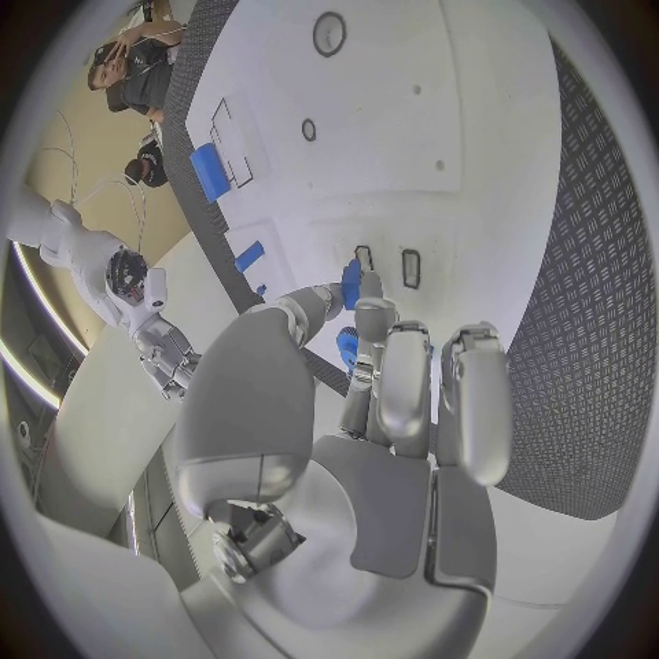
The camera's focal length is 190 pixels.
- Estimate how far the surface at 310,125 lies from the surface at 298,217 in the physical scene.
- 7.2 cm
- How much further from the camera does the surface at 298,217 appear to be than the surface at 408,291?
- 3.1 cm
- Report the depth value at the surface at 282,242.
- 19.8 cm
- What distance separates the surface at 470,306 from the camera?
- 10.3 cm
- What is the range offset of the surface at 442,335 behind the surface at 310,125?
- 3.9 cm
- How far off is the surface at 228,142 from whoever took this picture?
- 12.8 cm
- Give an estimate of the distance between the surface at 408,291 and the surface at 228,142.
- 19.9 cm
